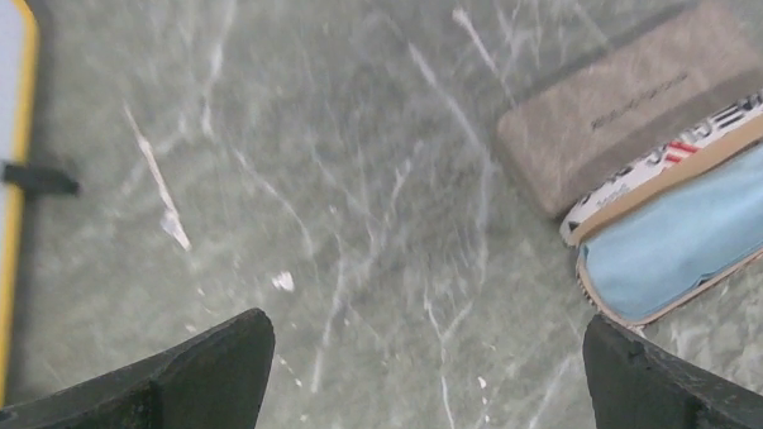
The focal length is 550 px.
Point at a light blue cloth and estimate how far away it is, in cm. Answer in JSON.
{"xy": [723, 215], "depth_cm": 32.7}
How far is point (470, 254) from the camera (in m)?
0.341
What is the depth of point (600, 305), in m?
0.315
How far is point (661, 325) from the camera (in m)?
0.337
